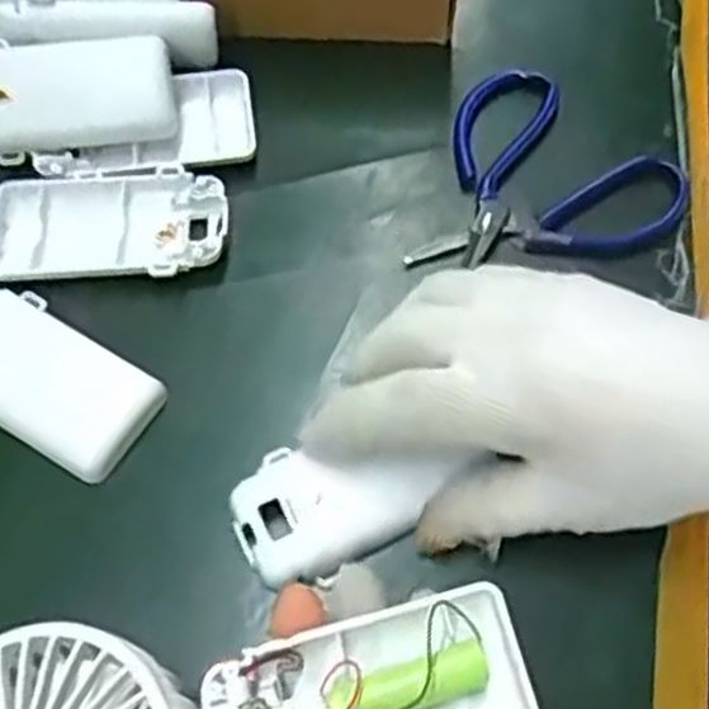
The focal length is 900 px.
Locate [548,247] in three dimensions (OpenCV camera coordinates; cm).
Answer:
(8.3, -4.6, 37.8)

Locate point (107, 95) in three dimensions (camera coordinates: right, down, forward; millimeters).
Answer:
(-106, -112, 394)

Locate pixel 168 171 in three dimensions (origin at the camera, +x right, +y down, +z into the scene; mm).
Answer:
(-79, -78, 386)

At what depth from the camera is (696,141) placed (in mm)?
415

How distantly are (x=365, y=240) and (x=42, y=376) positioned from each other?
139mm

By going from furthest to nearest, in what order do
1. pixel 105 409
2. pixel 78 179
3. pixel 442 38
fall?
pixel 442 38
pixel 78 179
pixel 105 409

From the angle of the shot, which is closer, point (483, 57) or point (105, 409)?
point (105, 409)

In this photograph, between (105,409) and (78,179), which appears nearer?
(105,409)

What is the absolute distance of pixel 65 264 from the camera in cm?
37.4

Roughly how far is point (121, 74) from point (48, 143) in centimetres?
4.4

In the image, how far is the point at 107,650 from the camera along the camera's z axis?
0.27 meters

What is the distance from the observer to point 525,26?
0.44 metres

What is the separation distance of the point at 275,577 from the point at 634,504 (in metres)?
0.12

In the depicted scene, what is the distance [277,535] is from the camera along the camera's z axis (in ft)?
1.06

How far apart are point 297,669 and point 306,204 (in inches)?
7.66

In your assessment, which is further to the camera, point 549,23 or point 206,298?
point 549,23

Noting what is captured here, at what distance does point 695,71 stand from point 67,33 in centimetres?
29.6

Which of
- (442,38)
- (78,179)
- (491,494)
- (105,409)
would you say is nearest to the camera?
(491,494)

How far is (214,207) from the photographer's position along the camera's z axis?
1.261 feet

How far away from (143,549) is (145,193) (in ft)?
0.48

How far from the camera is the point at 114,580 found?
0.34 metres

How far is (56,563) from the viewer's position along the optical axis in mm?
339

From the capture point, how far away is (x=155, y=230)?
390 mm
